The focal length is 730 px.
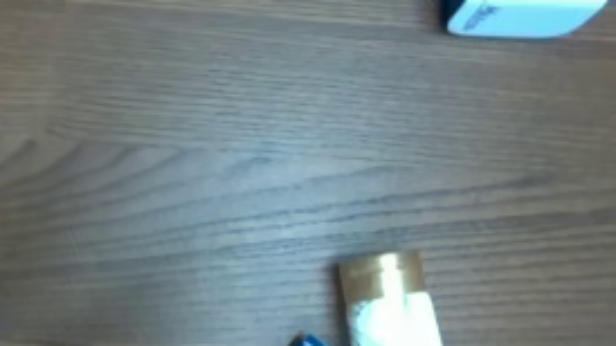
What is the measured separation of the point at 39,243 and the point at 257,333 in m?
0.144

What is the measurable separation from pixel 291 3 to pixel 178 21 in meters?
0.075

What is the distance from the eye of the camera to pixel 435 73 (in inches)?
19.53

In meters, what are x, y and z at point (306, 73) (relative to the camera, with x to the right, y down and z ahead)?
(-0.002, -0.065, 0.476)

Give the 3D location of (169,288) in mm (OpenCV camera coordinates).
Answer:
(-86, 71, 441)

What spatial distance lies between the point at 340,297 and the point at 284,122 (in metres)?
0.116

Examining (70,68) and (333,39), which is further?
(333,39)

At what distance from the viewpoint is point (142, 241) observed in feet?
1.444

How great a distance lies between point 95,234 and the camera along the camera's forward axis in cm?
43.4

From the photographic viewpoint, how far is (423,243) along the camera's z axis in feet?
1.578

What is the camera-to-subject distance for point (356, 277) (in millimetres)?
439

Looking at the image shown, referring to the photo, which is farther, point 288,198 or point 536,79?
point 536,79

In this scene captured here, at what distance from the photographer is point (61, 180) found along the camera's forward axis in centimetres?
43.3

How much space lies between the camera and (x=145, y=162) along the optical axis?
446 mm

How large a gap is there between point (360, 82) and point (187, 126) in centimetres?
11.7

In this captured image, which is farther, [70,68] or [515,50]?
[515,50]

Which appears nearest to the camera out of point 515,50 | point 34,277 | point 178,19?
point 34,277

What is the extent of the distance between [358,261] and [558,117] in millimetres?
178

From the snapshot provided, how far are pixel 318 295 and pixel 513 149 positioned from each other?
0.163 m

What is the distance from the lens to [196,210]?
17.72 inches

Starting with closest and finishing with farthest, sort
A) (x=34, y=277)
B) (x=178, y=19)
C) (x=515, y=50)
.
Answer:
(x=34, y=277) → (x=178, y=19) → (x=515, y=50)

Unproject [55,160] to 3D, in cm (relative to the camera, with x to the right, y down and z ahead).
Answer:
(-15.6, -0.8, 43.4)

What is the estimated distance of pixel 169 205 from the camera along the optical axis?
1.465 feet
